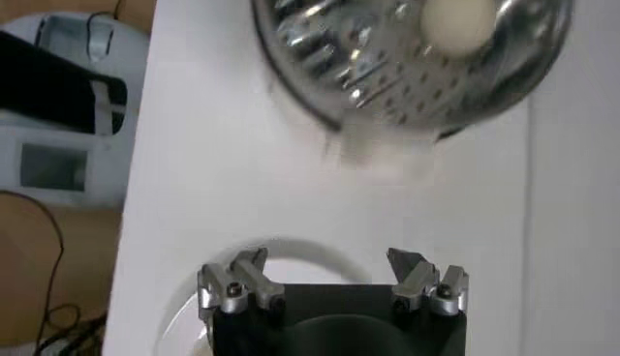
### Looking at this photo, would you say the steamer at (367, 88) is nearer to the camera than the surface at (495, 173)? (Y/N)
Y

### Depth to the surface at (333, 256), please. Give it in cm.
Approximately 45.7 cm

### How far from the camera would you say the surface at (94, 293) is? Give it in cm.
Approximately 96.8 cm

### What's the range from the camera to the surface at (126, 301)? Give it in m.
Approximately 0.413 m

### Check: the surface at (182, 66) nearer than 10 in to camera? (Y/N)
N

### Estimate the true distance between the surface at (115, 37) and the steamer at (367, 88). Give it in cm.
Approximately 97.2 cm

